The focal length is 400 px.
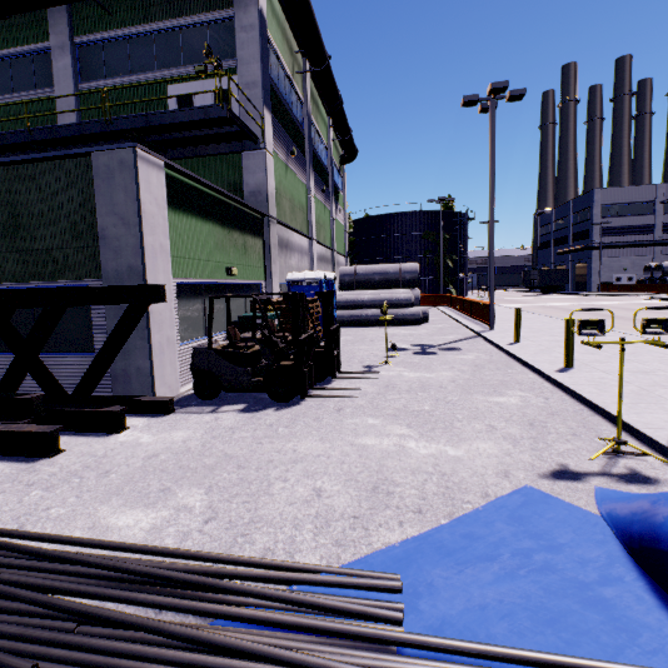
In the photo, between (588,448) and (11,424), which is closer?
(588,448)

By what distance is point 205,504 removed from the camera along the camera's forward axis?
4.35 meters

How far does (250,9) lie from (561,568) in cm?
1834

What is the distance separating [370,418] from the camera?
704 cm

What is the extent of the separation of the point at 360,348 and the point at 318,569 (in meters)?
11.7

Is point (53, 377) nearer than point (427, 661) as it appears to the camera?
No

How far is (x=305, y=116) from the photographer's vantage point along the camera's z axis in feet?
72.9

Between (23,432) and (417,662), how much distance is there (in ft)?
19.7

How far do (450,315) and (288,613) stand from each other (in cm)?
2479

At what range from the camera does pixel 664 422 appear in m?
6.10

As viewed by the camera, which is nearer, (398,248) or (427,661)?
(427,661)

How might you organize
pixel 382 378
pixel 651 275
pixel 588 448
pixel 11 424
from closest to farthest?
pixel 588 448, pixel 11 424, pixel 382 378, pixel 651 275

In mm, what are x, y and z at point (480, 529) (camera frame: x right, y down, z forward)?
(1317, 1760, 3701)

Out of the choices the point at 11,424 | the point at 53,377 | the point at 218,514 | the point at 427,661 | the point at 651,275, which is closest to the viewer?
the point at 427,661

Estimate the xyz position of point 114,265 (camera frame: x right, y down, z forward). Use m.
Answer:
(-4.34, -1.35, 7.71)

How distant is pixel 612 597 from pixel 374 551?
1.72 meters

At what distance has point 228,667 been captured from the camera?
7.44 ft

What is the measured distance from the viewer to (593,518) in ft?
12.8

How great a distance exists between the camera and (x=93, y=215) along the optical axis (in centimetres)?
788

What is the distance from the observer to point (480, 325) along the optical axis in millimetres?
19686

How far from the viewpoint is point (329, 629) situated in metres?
2.57

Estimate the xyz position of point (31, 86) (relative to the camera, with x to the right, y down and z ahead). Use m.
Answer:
(-12.93, -10.57, 16.41)

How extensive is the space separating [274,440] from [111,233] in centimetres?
520
